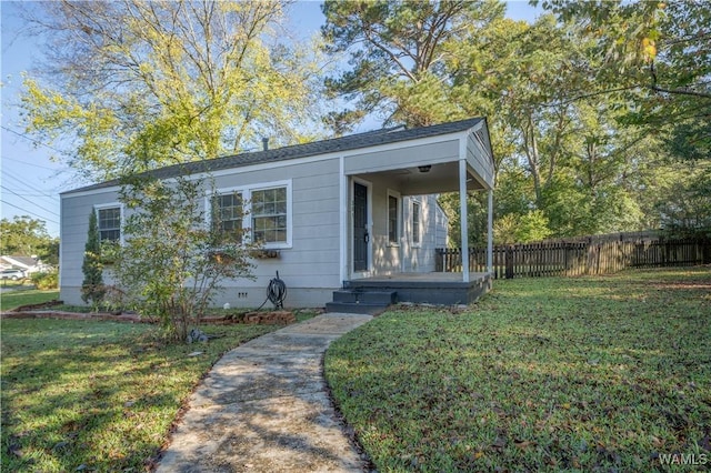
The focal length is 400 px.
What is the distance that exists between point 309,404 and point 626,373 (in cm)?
240

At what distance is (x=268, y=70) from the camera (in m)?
18.1

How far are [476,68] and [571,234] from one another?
1861 cm

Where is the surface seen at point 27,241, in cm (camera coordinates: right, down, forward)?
(-3845, 59, 4675)

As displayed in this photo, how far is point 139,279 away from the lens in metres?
4.67

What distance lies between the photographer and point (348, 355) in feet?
12.8

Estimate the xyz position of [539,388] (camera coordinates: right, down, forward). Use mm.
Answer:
(1304, 1075, 2830)

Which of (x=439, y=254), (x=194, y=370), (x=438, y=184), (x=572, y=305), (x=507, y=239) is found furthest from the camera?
(x=507, y=239)

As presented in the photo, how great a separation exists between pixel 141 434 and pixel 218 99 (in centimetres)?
1660

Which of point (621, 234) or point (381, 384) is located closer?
point (381, 384)

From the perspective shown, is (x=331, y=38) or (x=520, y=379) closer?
(x=520, y=379)

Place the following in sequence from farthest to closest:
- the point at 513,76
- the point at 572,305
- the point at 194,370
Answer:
the point at 572,305 > the point at 513,76 > the point at 194,370

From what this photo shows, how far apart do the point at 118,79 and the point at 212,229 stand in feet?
49.3

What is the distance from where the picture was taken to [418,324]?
5.16 meters

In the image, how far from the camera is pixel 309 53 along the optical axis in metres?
18.5

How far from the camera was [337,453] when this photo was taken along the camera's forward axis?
2.16 meters

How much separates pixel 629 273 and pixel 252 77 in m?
16.3

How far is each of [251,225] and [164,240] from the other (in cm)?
342

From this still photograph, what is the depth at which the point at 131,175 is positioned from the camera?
16.5ft

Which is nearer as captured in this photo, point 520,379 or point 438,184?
point 520,379

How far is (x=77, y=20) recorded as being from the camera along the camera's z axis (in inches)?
603

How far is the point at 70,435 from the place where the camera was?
2562mm

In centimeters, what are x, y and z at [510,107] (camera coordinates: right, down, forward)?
(199, -166, 512)
